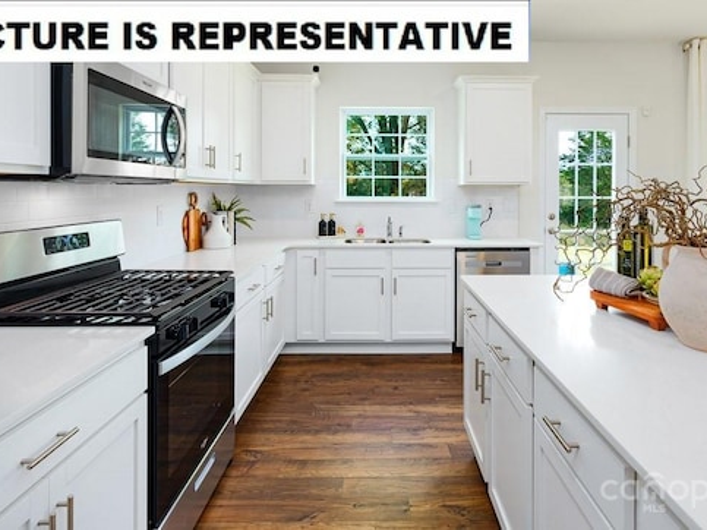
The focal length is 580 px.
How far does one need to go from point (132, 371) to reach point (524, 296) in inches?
54.2

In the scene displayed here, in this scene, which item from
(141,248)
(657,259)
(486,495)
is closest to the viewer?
(486,495)

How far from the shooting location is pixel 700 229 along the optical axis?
1.39m

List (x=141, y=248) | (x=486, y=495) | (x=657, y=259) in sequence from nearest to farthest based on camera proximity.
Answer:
1. (x=486, y=495)
2. (x=141, y=248)
3. (x=657, y=259)

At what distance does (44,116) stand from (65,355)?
0.70 meters

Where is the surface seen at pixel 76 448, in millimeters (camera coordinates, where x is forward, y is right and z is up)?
(1244, -571, -380)

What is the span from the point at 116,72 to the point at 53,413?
48.8 inches

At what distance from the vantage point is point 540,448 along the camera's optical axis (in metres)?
1.36

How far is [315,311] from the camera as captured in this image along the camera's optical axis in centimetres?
450

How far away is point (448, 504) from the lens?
2215 mm

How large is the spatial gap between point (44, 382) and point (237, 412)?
5.94 ft

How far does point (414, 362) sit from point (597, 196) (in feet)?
7.59

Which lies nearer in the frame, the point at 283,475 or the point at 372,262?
the point at 283,475

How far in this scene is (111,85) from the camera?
193 centimetres

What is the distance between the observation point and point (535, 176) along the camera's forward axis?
16.6 ft

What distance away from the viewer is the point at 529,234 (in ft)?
16.7

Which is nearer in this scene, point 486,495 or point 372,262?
point 486,495

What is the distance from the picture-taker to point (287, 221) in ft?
16.7

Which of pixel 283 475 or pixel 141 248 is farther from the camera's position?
pixel 141 248

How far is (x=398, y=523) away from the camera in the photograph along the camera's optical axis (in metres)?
2.10

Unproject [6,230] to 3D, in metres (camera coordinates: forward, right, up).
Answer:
(1.89, -1.08, 0.11)

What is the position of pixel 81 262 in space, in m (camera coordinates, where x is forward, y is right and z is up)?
(2.27, -1.03, 0.01)

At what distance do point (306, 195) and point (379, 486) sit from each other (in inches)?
124
